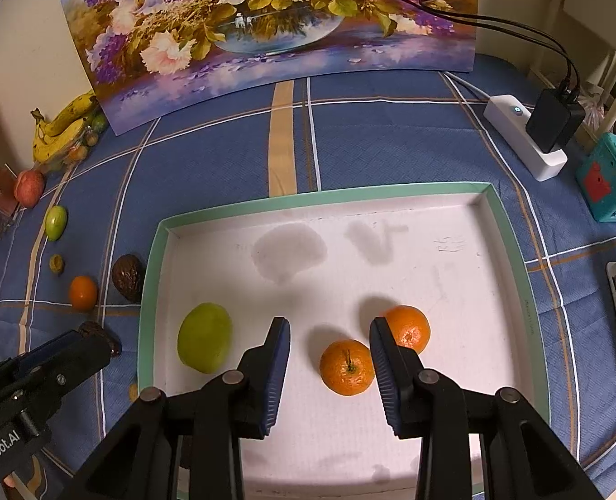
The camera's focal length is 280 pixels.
quick q: the blue table at (373, 142) under 20 inches from the cam? Reply YES or NO. YES
Of the spot at pixel (169, 376) and the spot at pixel (367, 142), which has the smaller depth? Reply in plain English. Depth-wise, of the spot at pixel (169, 376) and the spot at pixel (367, 142), the nearer is the spot at pixel (169, 376).
how far away is the spot at pixel (493, 102) from the camera in this shot
Reply in plain English. From the viewpoint of this photo, the spot at pixel (493, 102) is 9.2 inches away.
Is it more than 7.5 inches from the camera to the spot at pixel (433, 48)? Reply YES or NO. YES
How far from the spot at pixel (493, 102) is the blue table at (373, 142)? Reply in plain English. The direct distance between the blue table at (373, 142) and the spot at pixel (493, 102) works out to 6.4 inches.
Range to the spot at pixel (444, 69)? Reply in plain English. Judging by eye, the spot at pixel (444, 69) is 11.8 inches from the camera.
